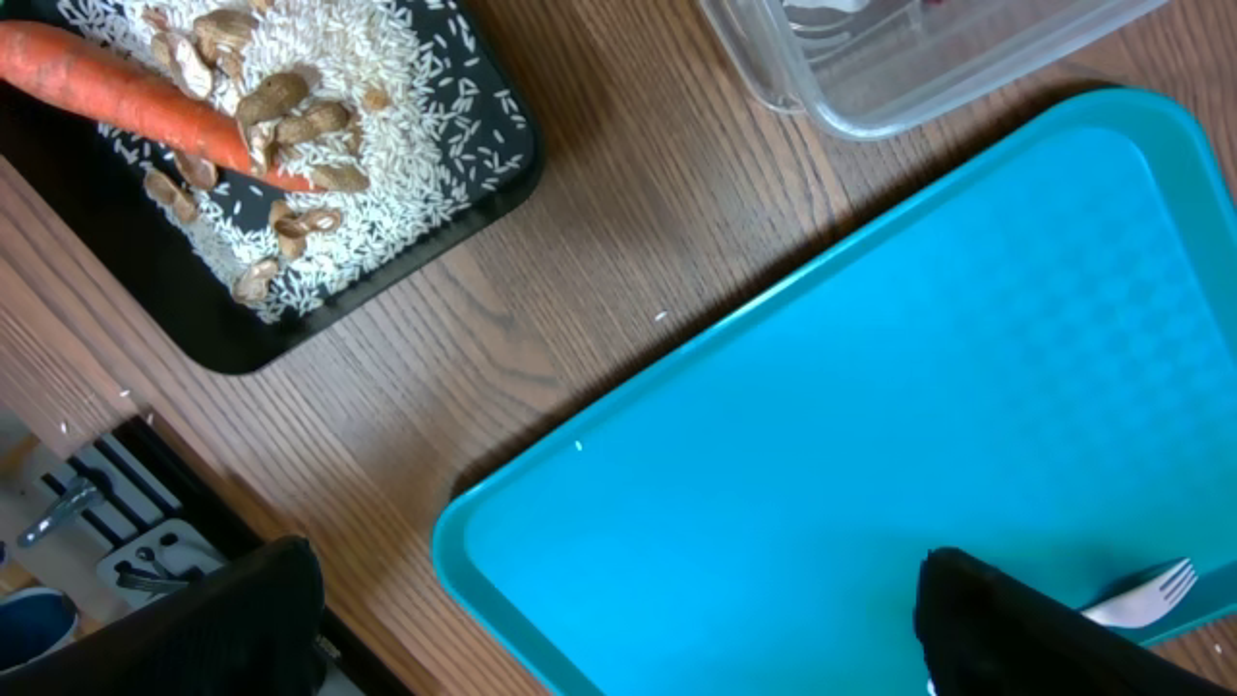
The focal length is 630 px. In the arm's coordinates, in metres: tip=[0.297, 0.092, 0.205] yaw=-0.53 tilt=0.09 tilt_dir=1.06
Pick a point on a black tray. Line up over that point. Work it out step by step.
Black tray: pixel (53, 145)
Going straight down, the gripper lands at: (621, 260)
Offset right in the picture ≈ -0.250 m
Offset up in the picture ≈ 0.051 m
Picture right, in the arm's axes = (cos(yaw), sin(yaw)) = (cos(-0.53), sin(-0.53)) = (0.863, -0.506)
Picture up, in the arm's axes = (-sin(yaw), cos(yaw)) = (0.506, 0.863)
Move = offset right · picture right + offset up · picture up = -0.250 · (0.863, -0.506) + 0.051 · (0.506, 0.863) = (-0.190, 0.171) m
Goal = tip + move = (0.297, 0.092) + (-0.190, 0.171) = (0.107, 0.263) m
Distance to move = √((-0.190)² + 0.171²) = 0.256 m
Already lined up (within 0.02 m)? 0.256 ≥ 0.02, so no
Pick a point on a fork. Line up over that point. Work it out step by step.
Fork: pixel (1131, 609)
Going straight down, the gripper lands at: (621, 260)
Offset right in the picture ≈ 0.289 m
Offset up in the picture ≈ -0.194 m
Picture right, in the arm's axes = (cos(yaw), sin(yaw)) = (cos(-0.53), sin(-0.53)) = (0.863, -0.506)
Picture up, in the arm's axes = (-sin(yaw), cos(yaw)) = (0.506, 0.863)
Move = offset right · picture right + offset up · picture up = 0.289 · (0.863, -0.506) + (-0.194) · (0.506, 0.863) = (0.151, -0.314) m
Goal = tip + move = (0.297, 0.092) + (0.151, -0.314) = (0.448, -0.222) m
Distance to move = √(0.151² + (-0.314)²) = 0.348 m
Already lined up (within 0.02 m)? 0.348 ≥ 0.02, so no
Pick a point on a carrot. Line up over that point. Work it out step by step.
Carrot: pixel (70, 74)
Going straight down, the gripper lands at: (621, 260)
Offset right in the picture ≈ -0.219 m
Offset up in the picture ≈ 0.078 m
Picture right, in the arm's axes = (cos(yaw), sin(yaw)) = (cos(-0.53), sin(-0.53)) = (0.863, -0.506)
Picture up, in the arm's axes = (-sin(yaw), cos(yaw)) = (0.506, 0.863)
Move = offset right · picture right + offset up · picture up = -0.219 · (0.863, -0.506) + 0.078 · (0.506, 0.863) = (-0.150, 0.178) m
Goal = tip + move = (0.297, 0.092) + (-0.150, 0.178) = (0.147, 0.270) m
Distance to move = √((-0.150)² + 0.178²) = 0.233 m
Already lined up (within 0.02 m)? 0.233 ≥ 0.02, so no
